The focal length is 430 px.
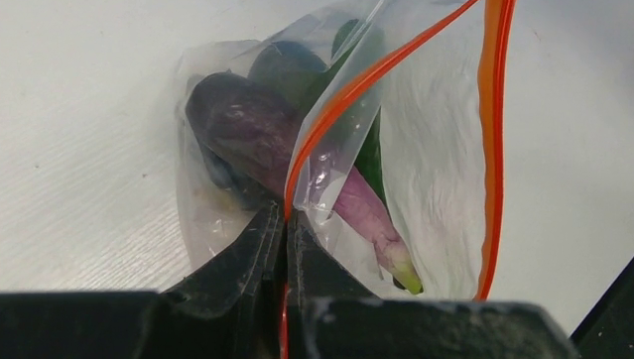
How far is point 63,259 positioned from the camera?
27.1cm

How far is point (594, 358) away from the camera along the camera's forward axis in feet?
1.168

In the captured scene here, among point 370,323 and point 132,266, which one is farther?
point 132,266

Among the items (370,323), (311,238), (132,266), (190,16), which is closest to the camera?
(370,323)

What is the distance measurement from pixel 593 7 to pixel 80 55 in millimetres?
506

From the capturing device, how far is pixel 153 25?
326 millimetres

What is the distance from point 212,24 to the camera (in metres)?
0.340

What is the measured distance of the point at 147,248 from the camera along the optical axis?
0.286 meters

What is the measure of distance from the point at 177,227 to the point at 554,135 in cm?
34.4

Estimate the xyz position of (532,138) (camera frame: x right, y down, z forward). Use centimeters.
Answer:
(19.6, -3.8, 39.7)

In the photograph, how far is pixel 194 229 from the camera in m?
0.297

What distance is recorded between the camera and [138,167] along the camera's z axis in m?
0.298

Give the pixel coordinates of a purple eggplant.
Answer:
(251, 124)

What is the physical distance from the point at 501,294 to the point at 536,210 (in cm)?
8.3

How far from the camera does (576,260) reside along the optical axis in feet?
1.237

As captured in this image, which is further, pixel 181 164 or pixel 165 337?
pixel 181 164

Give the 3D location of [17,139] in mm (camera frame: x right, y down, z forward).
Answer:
(-203, -27, 281)

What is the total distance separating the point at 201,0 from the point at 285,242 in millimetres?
291
